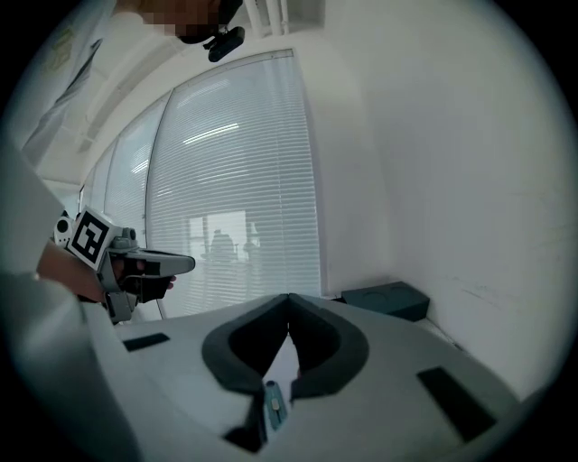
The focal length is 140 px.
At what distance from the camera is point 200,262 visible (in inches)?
24.13

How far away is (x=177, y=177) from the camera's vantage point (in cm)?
61.6

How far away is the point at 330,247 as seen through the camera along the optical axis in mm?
518

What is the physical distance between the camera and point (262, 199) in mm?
577

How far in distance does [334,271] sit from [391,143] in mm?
535

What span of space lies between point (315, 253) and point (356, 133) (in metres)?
0.561

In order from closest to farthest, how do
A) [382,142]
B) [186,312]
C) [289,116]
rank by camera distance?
[382,142], [289,116], [186,312]

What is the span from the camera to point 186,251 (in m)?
0.620

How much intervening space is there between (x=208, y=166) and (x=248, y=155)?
0.739 ft

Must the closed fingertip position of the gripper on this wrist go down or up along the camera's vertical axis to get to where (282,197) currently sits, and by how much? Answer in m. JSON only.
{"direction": "up", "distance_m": 0.193}

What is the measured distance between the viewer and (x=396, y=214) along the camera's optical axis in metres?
0.425

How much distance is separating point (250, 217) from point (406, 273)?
646 mm

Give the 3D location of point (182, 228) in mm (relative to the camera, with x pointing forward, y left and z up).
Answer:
(617, 566, 7)

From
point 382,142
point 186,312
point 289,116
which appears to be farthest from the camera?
point 186,312

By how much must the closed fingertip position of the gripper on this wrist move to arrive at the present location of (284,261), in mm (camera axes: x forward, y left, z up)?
(466, 12, -80)

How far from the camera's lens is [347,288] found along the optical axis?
508mm

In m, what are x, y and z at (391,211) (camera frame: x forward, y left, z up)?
(0.452, -0.393, 0.071)

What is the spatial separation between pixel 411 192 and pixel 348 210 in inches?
9.18

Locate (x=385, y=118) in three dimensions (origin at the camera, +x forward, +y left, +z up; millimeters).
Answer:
(365, -362, 422)

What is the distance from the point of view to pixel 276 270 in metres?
0.576

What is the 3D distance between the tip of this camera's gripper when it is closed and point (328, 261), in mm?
449

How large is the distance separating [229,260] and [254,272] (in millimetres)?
129

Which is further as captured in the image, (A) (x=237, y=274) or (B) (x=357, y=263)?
(A) (x=237, y=274)

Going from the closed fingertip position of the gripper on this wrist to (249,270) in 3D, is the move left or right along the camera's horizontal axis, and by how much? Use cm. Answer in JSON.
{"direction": "left", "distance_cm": 17.2}

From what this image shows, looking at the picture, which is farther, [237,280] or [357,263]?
[237,280]

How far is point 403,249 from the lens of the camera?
1.293ft
